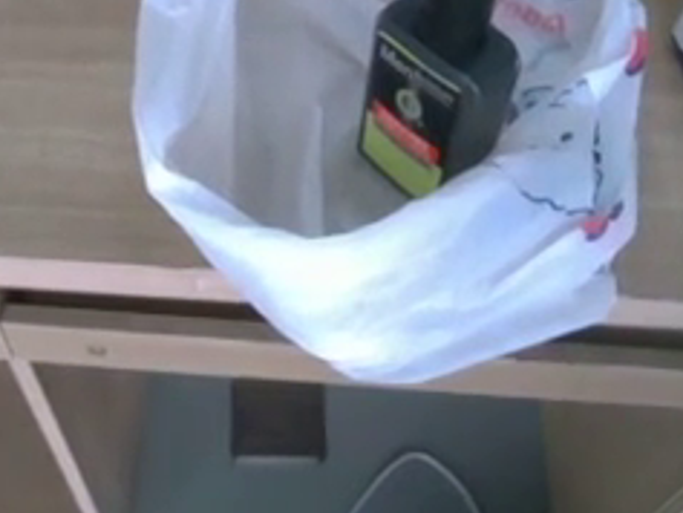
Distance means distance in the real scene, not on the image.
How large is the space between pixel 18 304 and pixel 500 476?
2.462ft

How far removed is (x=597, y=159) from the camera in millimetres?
450

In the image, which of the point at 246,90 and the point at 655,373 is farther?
the point at 655,373

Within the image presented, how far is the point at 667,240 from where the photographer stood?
498 mm

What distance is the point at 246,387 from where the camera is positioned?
1182 millimetres

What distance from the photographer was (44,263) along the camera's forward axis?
0.46m

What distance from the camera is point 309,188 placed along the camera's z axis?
18.87 inches

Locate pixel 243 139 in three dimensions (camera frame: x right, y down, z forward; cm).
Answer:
(-5.1, -5.9, 49.1)

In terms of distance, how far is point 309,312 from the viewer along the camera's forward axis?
371 mm

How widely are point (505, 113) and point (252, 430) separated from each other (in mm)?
775

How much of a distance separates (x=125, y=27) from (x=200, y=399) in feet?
2.29

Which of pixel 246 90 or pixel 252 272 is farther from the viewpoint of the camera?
pixel 246 90

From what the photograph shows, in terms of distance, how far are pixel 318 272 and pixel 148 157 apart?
82mm

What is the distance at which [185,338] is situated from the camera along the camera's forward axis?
0.55 metres

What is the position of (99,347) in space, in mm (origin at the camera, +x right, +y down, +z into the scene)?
(-146, 55, 564)

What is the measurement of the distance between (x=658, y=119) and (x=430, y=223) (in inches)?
8.53

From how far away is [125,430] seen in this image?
3.344 ft

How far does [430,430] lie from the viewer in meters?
1.18

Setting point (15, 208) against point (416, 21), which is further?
point (15, 208)

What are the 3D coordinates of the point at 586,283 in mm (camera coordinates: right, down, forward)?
(109, 13, 446)

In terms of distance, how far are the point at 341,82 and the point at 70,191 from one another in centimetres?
15.8

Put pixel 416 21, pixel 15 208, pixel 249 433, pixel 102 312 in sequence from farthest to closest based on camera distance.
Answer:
pixel 249 433 → pixel 102 312 → pixel 15 208 → pixel 416 21

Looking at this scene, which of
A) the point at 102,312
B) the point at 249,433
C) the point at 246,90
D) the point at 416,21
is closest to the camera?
the point at 416,21
